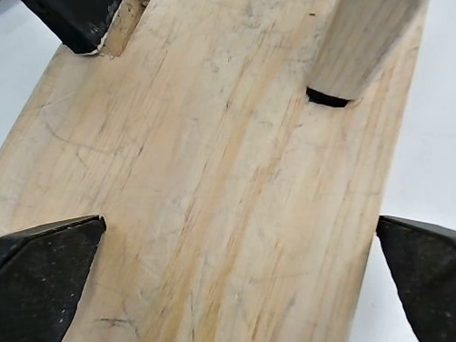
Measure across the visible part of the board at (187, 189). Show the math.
Physical span ≈ 14.4 cm
Edge pixels: (4, 144), (372, 236)
Apparent span = √((372 − 4)² + (236 − 144)²) = 379 px
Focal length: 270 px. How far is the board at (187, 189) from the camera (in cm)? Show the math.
Depth = focal length × physical span / apparent span = 270 × 14.4 / 379 = 10.3 cm
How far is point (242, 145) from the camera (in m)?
0.100
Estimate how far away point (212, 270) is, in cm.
8.9
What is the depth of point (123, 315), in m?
0.089
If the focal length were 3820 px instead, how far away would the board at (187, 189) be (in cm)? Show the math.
Depth = focal length × physical span / apparent span = 3820 × 14.4 / 379 = 145.1 cm
